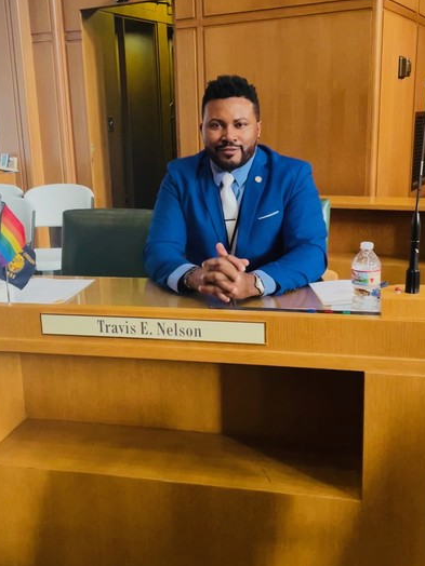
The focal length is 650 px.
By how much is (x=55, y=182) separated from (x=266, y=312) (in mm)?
4666

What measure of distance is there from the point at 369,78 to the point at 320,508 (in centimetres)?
369

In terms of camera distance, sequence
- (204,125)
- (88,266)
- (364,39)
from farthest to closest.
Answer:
(364,39), (88,266), (204,125)

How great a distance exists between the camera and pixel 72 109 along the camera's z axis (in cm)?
571

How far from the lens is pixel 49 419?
2025mm

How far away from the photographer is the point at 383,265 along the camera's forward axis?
414 cm

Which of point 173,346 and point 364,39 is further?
point 364,39

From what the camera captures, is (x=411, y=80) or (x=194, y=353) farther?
(x=411, y=80)

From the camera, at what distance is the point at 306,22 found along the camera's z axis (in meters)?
4.67

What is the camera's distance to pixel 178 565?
1772 millimetres

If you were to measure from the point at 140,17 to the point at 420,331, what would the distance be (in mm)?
6131

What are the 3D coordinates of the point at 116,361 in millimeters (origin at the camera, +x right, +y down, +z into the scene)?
(-283, 230, 1893)

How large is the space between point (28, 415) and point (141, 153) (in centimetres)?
544

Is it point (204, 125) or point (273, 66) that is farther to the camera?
point (273, 66)

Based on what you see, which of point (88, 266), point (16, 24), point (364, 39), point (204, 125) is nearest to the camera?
point (204, 125)

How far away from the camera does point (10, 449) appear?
1878mm

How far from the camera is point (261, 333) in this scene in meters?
1.60

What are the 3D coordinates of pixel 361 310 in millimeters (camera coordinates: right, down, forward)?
(360, 66, 1573)

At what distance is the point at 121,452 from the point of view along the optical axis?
183cm

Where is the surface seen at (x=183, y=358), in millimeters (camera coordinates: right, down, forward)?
(-75, 192, 1652)

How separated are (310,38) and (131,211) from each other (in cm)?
265

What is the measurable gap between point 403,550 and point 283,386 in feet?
1.66

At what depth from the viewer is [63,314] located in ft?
5.58
